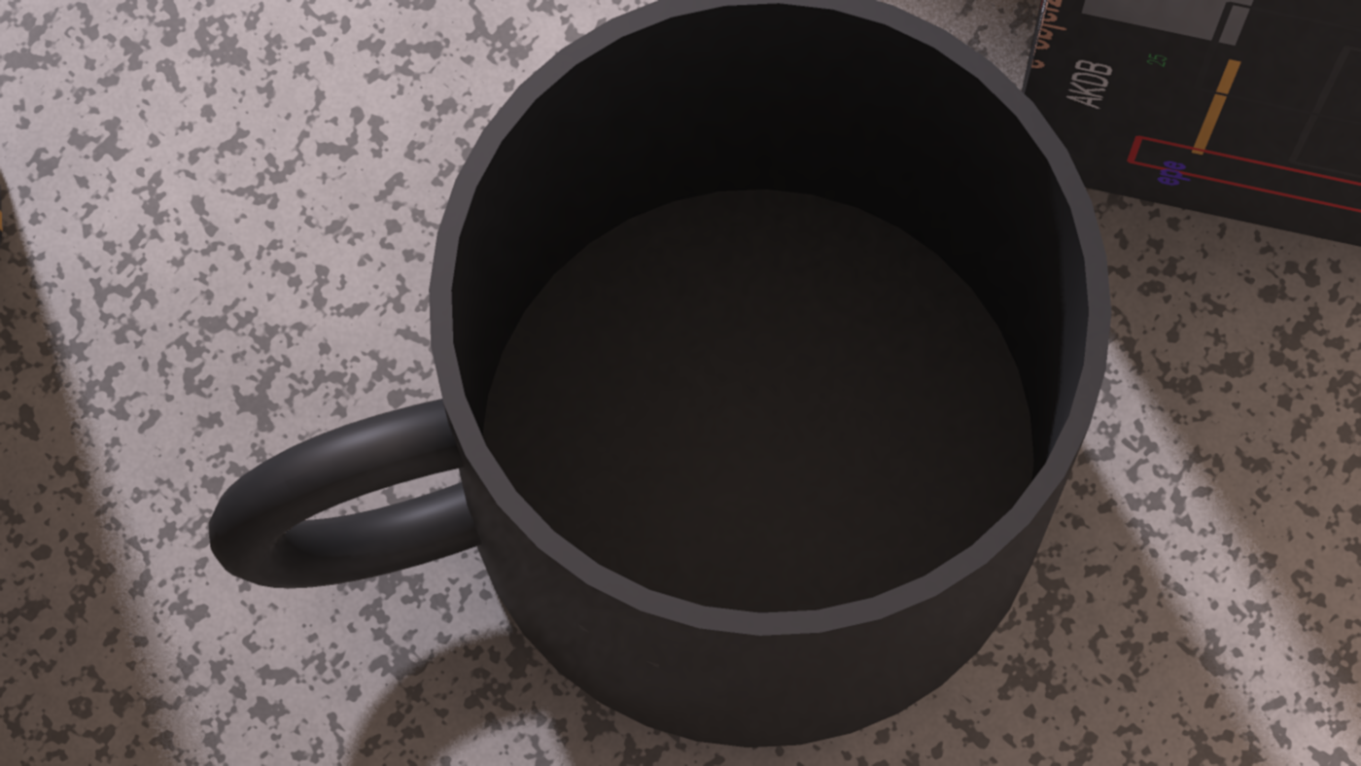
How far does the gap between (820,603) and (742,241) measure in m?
0.059

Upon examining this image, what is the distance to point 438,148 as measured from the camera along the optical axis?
58.3cm

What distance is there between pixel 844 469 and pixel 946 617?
0.067 meters

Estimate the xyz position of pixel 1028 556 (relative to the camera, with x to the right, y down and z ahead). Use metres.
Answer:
(0.049, 0.025, 0.520)

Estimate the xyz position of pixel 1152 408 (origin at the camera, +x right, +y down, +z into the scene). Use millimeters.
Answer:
(74, 4, 571)

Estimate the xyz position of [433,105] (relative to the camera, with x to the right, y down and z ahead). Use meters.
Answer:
(-0.040, -0.044, 0.585)

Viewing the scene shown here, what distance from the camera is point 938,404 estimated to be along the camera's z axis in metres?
0.567

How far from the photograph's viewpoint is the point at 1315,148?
1.777ft

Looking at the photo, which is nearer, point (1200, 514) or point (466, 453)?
point (466, 453)

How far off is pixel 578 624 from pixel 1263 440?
123 mm

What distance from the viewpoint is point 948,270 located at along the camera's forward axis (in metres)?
0.573

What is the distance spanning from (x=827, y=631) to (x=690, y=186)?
0.375ft

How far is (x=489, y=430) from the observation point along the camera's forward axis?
56.6cm

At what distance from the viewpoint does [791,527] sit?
1.843 feet

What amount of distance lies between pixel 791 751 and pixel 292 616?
0.079m

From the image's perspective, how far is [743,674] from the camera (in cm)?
50.2

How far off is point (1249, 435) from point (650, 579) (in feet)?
0.316

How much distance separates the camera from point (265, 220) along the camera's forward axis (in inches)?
22.81

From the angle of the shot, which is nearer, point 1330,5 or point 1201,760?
point 1330,5

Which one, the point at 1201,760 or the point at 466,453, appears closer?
the point at 466,453

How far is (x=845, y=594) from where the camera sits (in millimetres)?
559
